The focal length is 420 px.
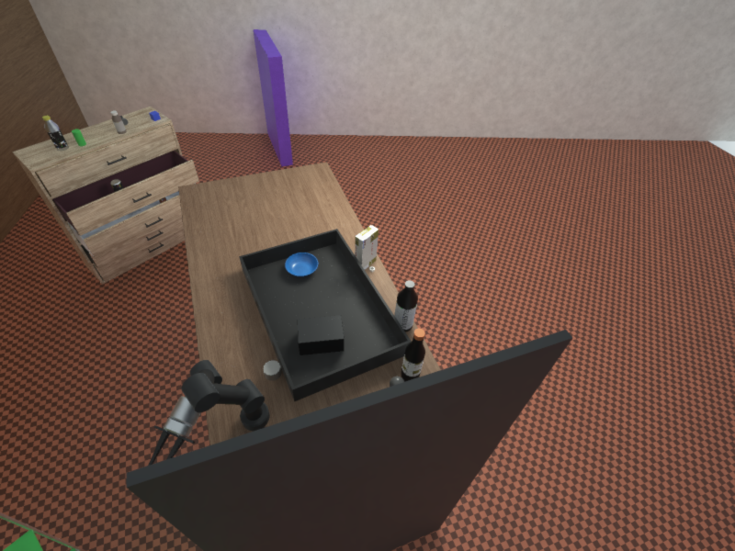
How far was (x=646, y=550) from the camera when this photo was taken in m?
1.828

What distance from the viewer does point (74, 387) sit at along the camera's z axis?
223.0 centimetres

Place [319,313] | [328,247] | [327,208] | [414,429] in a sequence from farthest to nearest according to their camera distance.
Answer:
[327,208] → [328,247] → [319,313] → [414,429]

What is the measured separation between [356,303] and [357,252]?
0.646 feet

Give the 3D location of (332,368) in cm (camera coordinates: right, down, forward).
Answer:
(-11.4, 29.9, 135.2)

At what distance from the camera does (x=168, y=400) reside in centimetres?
220.0

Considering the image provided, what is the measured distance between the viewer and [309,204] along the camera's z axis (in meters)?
1.926

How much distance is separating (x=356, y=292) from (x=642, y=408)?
1.815 metres

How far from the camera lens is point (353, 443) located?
749 millimetres

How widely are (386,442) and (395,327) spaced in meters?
0.629

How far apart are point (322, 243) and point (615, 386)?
1863 mm

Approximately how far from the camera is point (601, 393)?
7.655ft

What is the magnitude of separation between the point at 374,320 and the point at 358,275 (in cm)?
21.0

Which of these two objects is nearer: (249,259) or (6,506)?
(249,259)

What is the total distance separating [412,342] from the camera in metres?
1.210

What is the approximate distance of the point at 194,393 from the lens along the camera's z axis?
0.948 meters

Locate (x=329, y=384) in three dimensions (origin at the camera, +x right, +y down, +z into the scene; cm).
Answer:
(-11.7, 33.5, 129.6)

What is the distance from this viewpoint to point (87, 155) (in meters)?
2.241

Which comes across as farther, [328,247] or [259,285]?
[328,247]

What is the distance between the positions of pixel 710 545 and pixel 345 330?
1.913m

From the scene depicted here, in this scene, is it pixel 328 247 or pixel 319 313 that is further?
pixel 328 247

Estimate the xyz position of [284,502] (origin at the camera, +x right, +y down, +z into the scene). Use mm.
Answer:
(-167, 457, 847)

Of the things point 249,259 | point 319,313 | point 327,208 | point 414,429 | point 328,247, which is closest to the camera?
point 414,429
